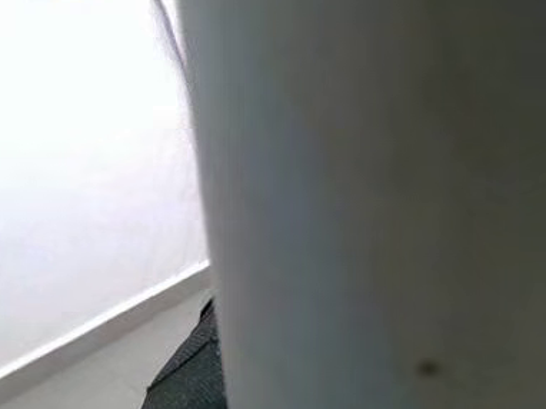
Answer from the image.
the leg at (479, 198) depth value (mm) = 40
spatial distance point (436, 233) to the leg at (479, 198) (mm) = 4
point (298, 172) observed depth (mm) = 44
